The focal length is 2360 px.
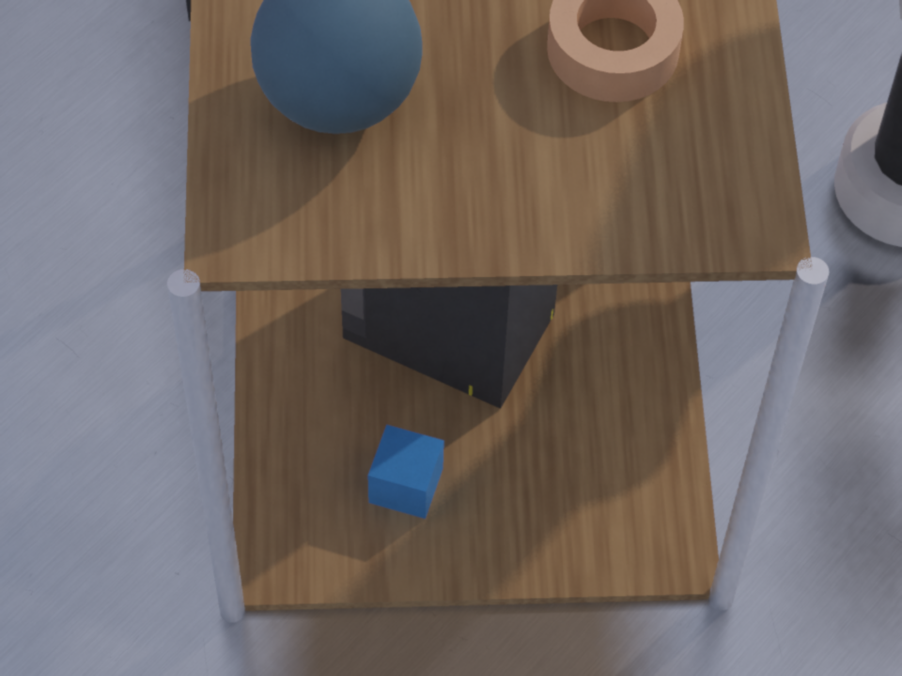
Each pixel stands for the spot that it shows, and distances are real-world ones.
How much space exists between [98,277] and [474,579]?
26.7 cm

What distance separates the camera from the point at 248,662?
1144 mm

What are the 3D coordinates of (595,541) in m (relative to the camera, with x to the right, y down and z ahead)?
(0.072, 0.101, 1.173)

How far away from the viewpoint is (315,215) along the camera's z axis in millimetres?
914

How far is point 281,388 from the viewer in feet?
3.986

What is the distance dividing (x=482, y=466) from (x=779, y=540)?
0.154 metres

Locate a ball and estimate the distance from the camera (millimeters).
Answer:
(336, 60), 882 millimeters

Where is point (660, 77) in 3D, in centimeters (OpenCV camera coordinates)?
(8.4, -10.4, 94.2)

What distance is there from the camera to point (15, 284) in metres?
1.252

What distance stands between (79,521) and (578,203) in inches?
15.00

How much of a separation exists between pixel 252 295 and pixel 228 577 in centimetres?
19.0

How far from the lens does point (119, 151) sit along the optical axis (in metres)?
1.297

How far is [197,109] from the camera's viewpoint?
3.081 feet

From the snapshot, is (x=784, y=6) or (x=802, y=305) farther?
(x=784, y=6)

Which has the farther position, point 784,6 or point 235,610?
point 784,6

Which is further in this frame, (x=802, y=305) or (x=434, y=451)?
(x=434, y=451)

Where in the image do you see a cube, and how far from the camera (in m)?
[405,471], 1.158 m

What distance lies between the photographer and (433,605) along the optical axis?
116.0cm

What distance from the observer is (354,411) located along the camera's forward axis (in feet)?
3.965
